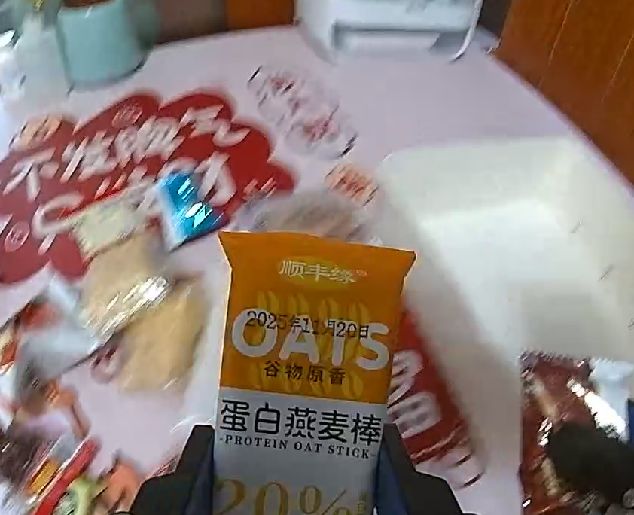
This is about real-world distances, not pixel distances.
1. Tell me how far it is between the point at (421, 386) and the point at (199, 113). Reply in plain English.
Somewhere around 40.9 centimeters.
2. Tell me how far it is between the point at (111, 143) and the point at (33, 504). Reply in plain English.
Somewhere around 40.0 centimeters.
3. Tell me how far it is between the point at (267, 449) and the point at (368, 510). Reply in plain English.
Somewhere around 3.0 centimeters.
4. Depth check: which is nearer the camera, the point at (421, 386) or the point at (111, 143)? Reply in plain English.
The point at (421, 386), it seems.
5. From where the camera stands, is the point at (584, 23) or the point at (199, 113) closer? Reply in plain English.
The point at (199, 113) is closer to the camera.
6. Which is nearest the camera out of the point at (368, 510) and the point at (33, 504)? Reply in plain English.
I'd say the point at (368, 510).
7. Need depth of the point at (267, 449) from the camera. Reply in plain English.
That's 10.0 centimeters.
